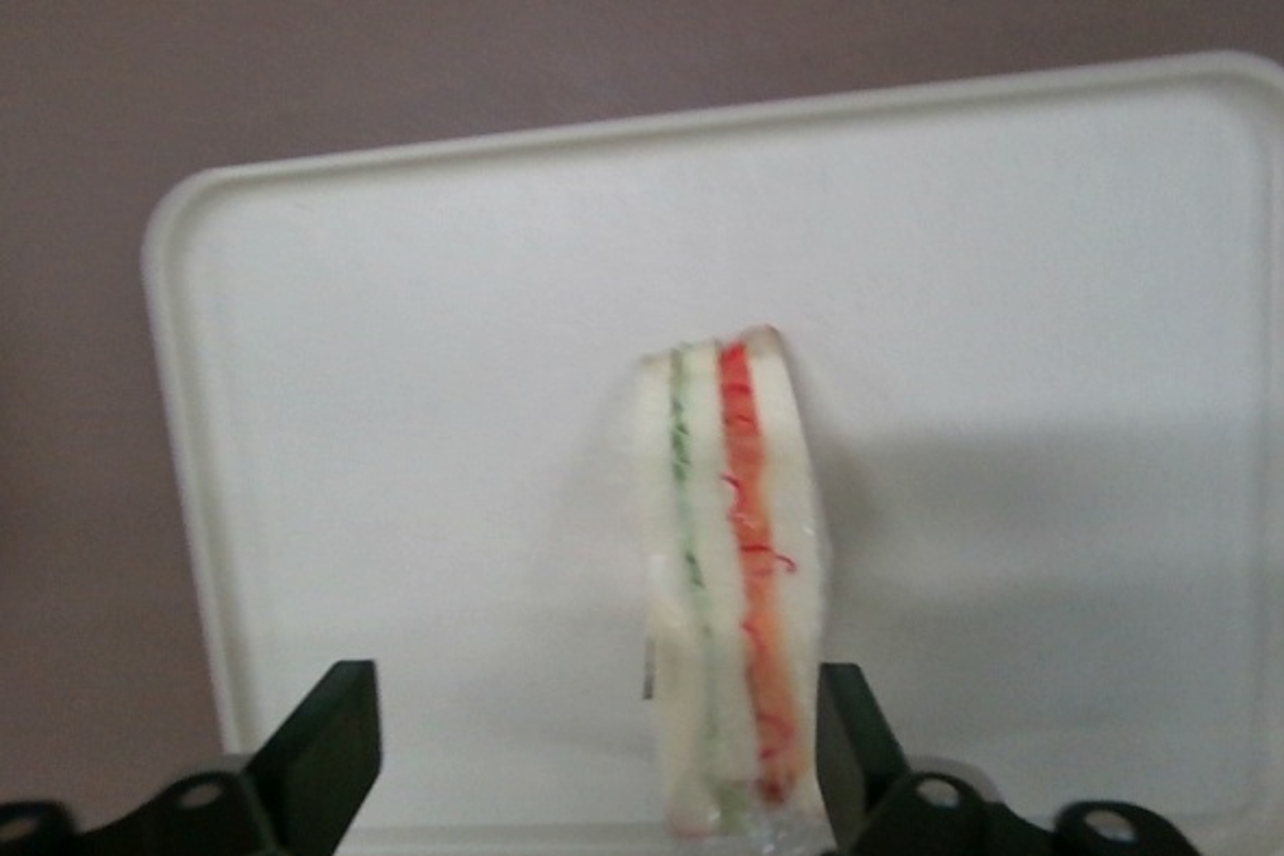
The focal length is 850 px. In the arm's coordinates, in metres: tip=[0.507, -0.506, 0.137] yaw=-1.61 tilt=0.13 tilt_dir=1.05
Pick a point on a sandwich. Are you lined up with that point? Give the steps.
Sandwich: at (726, 609)
Spot straight below the gripper: (668, 531)
Offset right in the image ≈ 0.020 m
Offset up in the image ≈ -0.026 m
Image right, in the arm's axes = (cos(yaw), sin(yaw)) = (cos(-1.61), sin(-1.61)) = (-0.039, -0.999)
Image up, in the arm's axes = (-sin(yaw), cos(yaw)) = (0.999, -0.039)
Move = offset right × image right + offset up × image up = 0.020 × (-0.039, -0.999) + (-0.026) × (0.999, -0.039) = (-0.027, -0.019) m
Goal = tip + move = (0.507, -0.506) + (-0.027, -0.019) = (0.480, -0.525) m
Distance to move = √((-0.027)² + (-0.019)²) = 0.033 m
Lined up (within 0.02 m)? 0.033 ≥ 0.02, so no
